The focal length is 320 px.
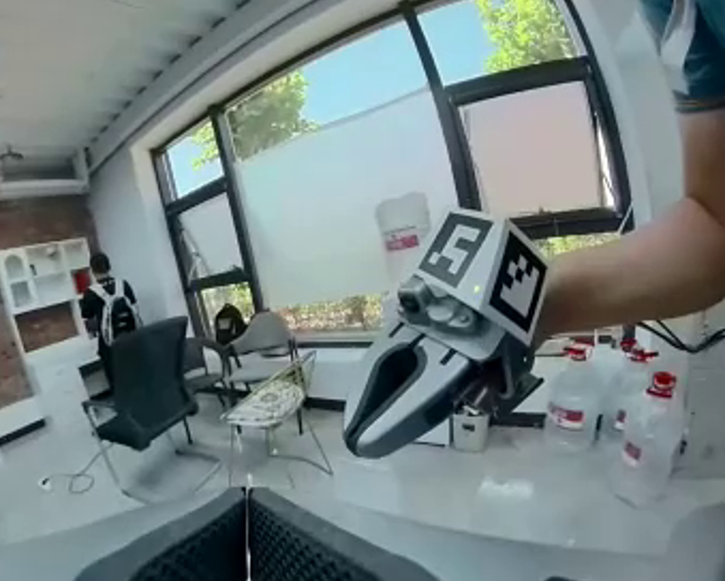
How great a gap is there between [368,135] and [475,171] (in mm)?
956

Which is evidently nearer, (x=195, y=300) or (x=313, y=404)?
(x=313, y=404)

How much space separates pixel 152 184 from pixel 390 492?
4371 mm

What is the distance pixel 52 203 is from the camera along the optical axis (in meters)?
3.13

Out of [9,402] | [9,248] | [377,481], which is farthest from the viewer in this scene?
[9,248]

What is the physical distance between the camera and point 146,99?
2847mm

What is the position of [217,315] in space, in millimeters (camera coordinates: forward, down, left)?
(3585, 276, 1719)

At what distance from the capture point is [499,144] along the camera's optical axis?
8.590 ft

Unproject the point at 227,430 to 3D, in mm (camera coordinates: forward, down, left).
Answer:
(2615, 1310, 1186)

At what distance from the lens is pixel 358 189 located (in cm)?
302.1

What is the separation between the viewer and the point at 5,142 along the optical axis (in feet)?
6.96

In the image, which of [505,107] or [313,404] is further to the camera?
[313,404]

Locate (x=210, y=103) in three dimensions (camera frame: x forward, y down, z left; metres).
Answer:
(3.107, -2.159, 1.519)

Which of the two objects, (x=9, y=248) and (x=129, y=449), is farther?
(x=9, y=248)

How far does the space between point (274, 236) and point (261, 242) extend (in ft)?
0.62

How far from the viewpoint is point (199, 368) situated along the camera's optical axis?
3.01 metres

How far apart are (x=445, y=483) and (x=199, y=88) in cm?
401.0

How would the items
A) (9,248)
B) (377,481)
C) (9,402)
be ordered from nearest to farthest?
(377,481) < (9,402) < (9,248)

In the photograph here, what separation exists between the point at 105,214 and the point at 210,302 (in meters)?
2.14

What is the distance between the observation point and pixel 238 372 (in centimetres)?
276.8

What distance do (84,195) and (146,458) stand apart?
162.65 inches

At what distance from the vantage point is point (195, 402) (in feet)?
6.65

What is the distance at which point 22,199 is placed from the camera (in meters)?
2.72
